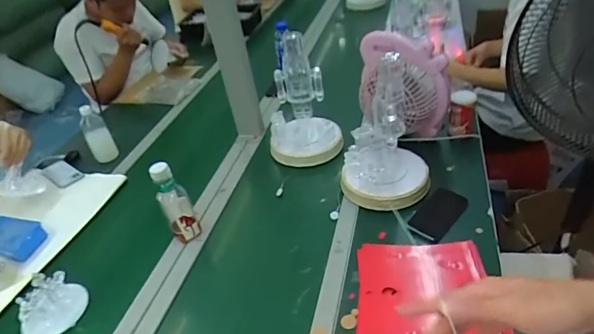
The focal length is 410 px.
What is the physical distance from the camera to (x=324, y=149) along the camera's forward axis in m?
1.140

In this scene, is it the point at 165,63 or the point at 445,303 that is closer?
the point at 445,303

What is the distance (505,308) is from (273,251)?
2.150ft

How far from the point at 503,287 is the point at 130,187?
1.141m

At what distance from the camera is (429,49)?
3.105 feet

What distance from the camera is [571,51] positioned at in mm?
601

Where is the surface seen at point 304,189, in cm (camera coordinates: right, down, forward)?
(2.0, 5.7, 107.5)

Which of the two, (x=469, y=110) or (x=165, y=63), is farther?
(x=165, y=63)

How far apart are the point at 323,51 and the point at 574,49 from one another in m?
1.241

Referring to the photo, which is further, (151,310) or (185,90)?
(185,90)

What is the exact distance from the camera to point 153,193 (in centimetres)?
127.4

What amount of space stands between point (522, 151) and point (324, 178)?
2.463ft

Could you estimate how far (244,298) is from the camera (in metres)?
0.921

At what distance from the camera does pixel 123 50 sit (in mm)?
1883

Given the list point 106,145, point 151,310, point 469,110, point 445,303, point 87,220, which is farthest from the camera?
point 106,145

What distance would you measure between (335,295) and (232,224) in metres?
0.482

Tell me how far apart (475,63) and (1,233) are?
1.443 m

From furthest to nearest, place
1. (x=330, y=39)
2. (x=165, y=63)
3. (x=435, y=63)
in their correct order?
1. (x=165, y=63)
2. (x=330, y=39)
3. (x=435, y=63)

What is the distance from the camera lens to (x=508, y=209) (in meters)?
1.413

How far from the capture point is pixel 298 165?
3.810 ft

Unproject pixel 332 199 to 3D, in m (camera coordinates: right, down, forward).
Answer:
(0.089, 0.081, 1.038)

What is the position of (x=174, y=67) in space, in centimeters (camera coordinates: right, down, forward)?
(-60.1, -48.8, 202.9)

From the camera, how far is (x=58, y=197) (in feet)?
4.132
